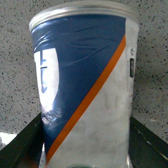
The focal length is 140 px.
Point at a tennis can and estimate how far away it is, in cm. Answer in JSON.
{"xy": [87, 87], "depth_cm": 7.0}
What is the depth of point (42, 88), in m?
0.08
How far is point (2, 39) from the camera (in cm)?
16.3
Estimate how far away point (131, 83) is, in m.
0.08
